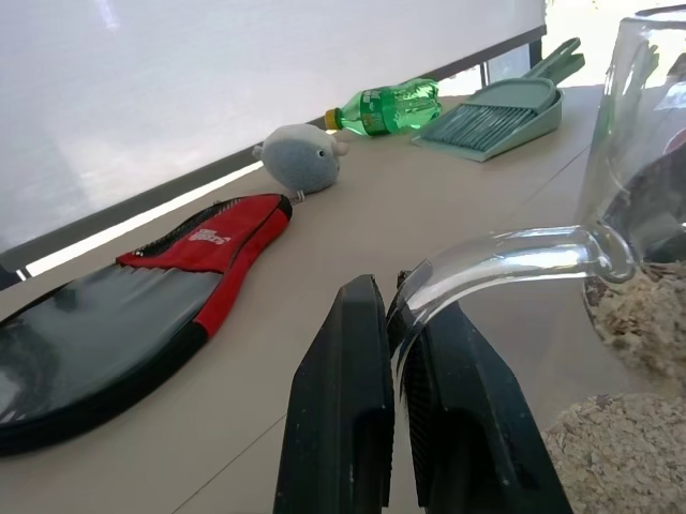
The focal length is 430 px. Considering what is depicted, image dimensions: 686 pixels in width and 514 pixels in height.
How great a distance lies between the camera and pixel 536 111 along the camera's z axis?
16.57 inches

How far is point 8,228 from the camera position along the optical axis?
1.790ft

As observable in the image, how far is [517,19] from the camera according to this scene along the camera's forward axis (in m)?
1.249

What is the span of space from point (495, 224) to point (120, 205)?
55.0 cm

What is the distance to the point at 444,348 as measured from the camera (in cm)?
6.9

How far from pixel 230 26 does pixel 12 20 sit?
294mm

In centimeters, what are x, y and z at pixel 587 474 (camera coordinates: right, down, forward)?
(7.4, 6.5, 12.7)

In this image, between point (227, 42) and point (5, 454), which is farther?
point (227, 42)

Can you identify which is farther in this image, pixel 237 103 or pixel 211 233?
pixel 237 103

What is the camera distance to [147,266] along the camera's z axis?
13.20 inches

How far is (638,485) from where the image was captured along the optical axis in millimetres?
121

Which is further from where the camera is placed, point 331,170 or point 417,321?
point 331,170

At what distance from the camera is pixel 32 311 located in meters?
0.321

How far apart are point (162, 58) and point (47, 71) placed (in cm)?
15.2

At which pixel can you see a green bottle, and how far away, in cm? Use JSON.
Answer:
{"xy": [388, 105], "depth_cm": 54.8}

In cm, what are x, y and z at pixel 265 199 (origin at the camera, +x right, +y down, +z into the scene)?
(-7.2, -5.4, 38.5)

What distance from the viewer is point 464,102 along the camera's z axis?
504 mm

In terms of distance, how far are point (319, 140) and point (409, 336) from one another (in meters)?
0.373
